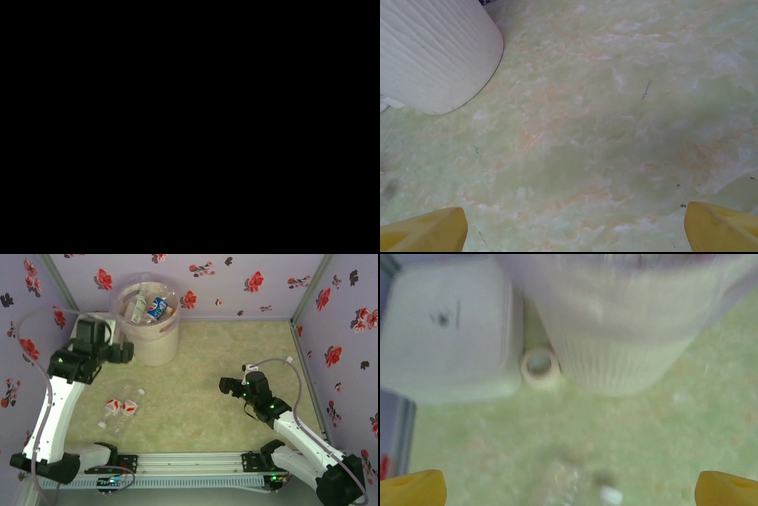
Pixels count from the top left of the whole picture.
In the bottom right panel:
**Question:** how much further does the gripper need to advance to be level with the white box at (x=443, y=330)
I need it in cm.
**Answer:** About 34 centimeters along the axis.

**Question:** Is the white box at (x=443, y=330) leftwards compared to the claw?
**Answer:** Yes

